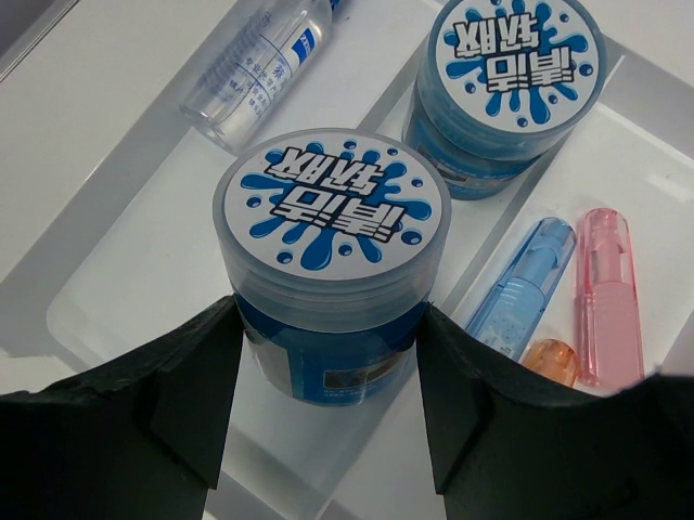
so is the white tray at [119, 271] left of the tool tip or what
Yep
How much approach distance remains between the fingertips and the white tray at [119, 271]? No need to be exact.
That'd be 5cm.
